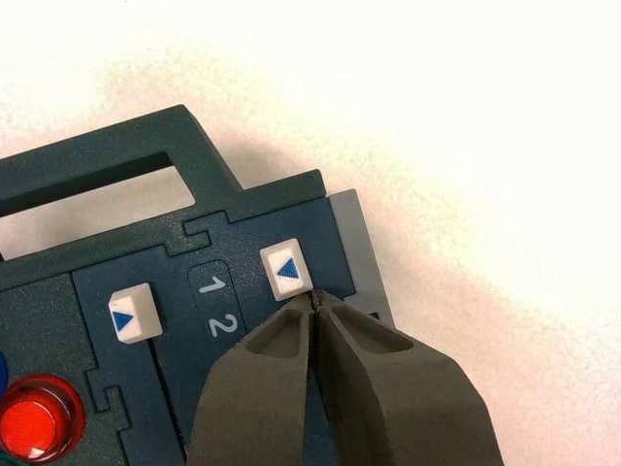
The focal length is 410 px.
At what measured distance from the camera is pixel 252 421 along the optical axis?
0.228 feet

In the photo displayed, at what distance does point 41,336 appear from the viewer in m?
0.15

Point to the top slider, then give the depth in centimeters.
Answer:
(286, 269), 14.2 centimeters

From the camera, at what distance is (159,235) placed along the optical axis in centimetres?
14.8

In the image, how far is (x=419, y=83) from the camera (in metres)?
0.24

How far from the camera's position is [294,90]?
0.23m

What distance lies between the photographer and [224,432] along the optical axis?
6.9cm

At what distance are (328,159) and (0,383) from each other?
0.18 m

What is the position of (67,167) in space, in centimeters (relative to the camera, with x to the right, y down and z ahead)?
(-9.0, -2.4, 14.7)

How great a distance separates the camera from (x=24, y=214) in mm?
233

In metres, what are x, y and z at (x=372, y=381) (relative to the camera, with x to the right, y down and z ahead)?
(0.011, 0.028, 0.077)

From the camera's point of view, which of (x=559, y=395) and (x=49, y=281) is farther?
(x=559, y=395)

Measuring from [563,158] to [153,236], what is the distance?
224 millimetres

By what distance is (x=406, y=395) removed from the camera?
74 mm

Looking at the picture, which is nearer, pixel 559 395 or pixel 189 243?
pixel 189 243

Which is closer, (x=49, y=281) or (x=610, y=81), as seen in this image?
(x=49, y=281)

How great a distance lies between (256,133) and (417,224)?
106mm

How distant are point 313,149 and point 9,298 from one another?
16.1 centimetres
